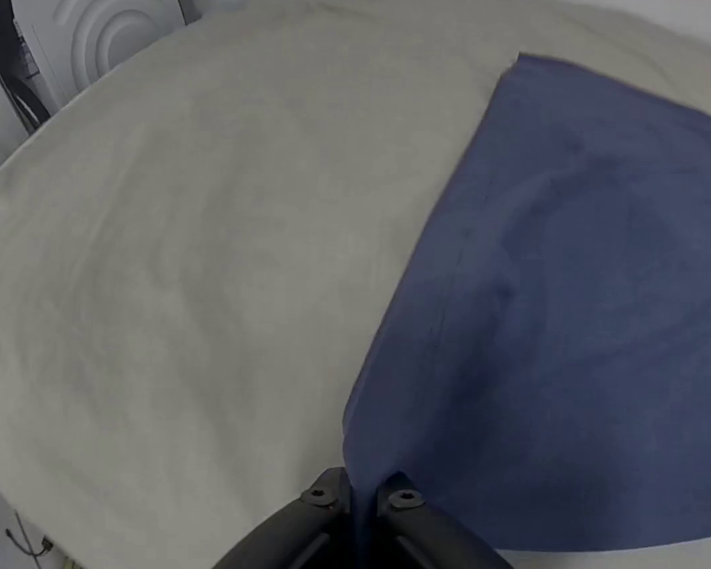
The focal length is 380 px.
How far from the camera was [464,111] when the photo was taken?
27.6cm

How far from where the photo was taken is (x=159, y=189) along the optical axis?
0.267 meters

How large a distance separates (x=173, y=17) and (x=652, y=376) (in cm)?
138.0

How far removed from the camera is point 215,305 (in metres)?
0.188

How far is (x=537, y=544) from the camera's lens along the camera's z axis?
0.109 m

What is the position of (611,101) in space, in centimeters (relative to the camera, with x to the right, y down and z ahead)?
(23.3, -17.4, 27.4)

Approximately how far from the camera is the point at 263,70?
15.36 inches

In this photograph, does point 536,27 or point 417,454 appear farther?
point 536,27

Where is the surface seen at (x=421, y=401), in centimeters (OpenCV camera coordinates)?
(2.6, 4.7, 14.6)

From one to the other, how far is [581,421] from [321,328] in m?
0.120

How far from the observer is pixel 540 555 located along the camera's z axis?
10.7cm

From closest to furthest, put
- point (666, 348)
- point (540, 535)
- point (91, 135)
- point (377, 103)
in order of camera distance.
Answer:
point (540, 535)
point (666, 348)
point (377, 103)
point (91, 135)

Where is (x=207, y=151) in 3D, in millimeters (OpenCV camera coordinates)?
(-122, -110, 288)

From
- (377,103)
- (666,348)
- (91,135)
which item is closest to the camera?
(666,348)

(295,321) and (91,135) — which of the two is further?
(91,135)

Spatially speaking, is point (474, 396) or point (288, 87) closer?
point (474, 396)

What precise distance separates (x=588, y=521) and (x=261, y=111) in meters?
0.367

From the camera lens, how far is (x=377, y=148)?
254 mm

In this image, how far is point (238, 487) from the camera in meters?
0.132

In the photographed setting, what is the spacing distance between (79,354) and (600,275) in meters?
0.289

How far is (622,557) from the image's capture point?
0.319ft

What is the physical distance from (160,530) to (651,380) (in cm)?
22.2

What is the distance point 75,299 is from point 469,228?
0.820 ft
